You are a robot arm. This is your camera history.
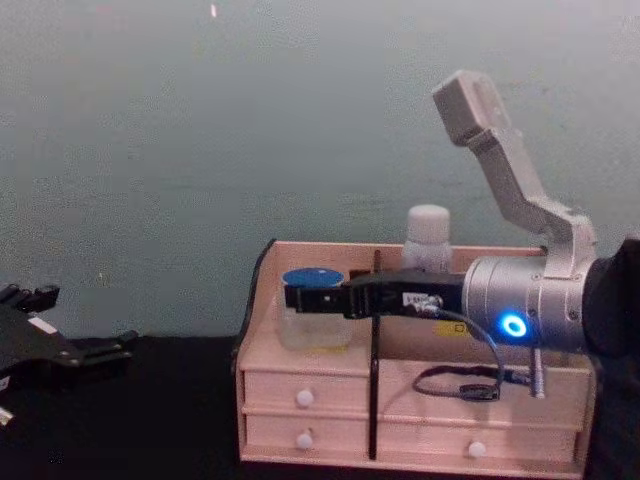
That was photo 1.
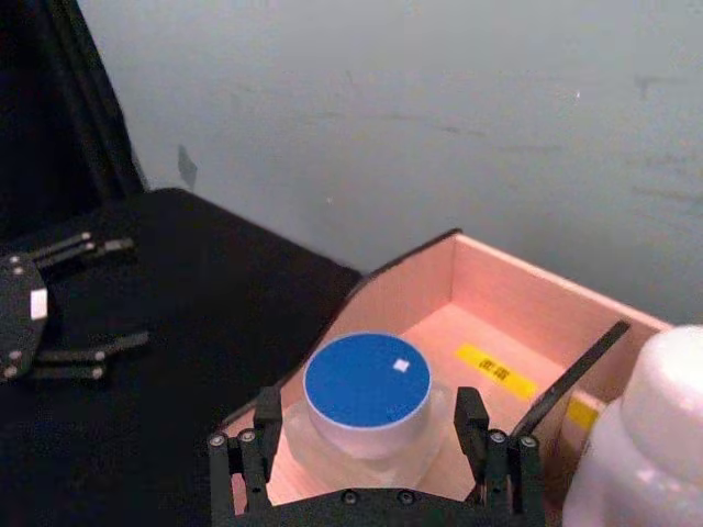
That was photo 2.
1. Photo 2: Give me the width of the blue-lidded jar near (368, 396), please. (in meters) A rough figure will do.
0.04 m
